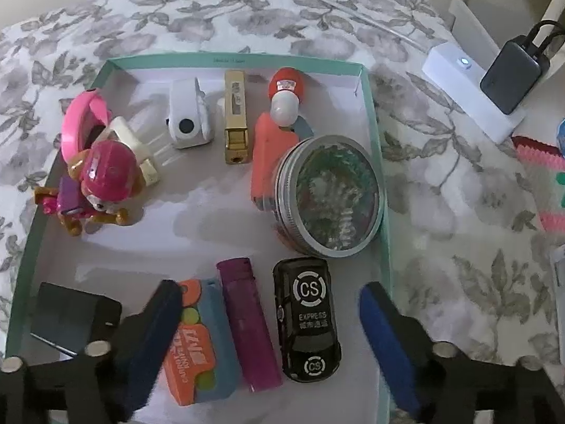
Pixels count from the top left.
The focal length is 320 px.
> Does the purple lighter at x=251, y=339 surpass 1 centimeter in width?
yes
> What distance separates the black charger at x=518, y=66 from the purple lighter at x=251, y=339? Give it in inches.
It's about 11.6 inches.
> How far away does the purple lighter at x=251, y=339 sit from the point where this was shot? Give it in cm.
Somewhere near 16.8 centimeters.
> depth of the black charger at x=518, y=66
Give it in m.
Looks like 0.193 meters.
